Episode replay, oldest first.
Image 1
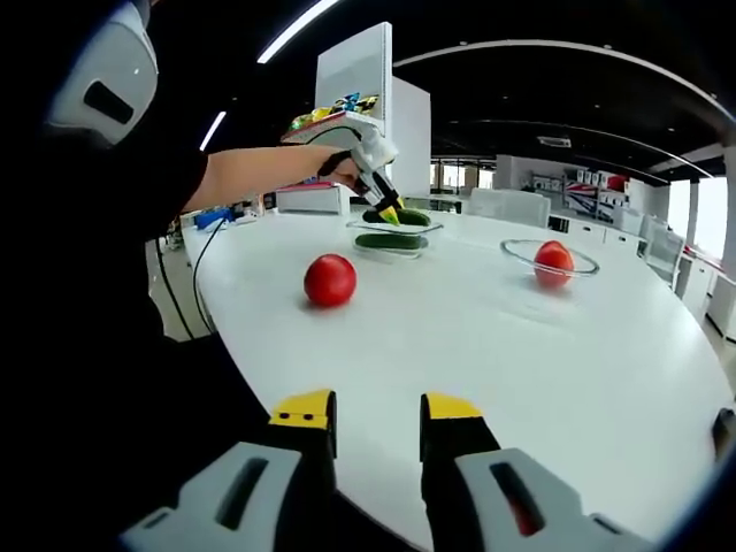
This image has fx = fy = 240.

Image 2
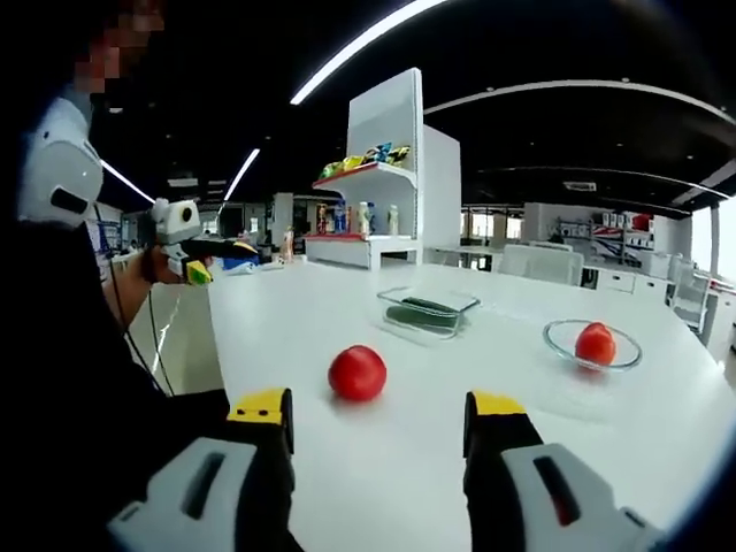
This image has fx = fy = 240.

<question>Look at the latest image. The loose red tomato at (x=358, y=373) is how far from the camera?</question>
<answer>roughly 0.255 m</answer>
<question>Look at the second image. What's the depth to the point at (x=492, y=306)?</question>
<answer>roughly 0.625 m</answer>
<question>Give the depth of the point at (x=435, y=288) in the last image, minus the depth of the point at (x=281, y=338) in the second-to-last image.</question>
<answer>0.582 m</answer>
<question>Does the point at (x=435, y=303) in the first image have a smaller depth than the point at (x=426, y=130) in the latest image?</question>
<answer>yes</answer>
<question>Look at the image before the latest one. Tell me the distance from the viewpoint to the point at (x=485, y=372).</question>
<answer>roughly 0.195 m</answer>
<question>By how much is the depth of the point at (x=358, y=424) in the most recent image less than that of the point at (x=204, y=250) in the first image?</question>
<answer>0.393 m</answer>
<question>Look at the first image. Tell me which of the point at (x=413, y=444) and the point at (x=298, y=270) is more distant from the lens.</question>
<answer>the point at (x=298, y=270)</answer>
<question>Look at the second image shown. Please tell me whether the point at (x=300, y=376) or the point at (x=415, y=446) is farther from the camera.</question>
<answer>the point at (x=300, y=376)</answer>
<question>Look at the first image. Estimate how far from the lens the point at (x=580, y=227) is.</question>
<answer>roughly 1.671 m</answer>
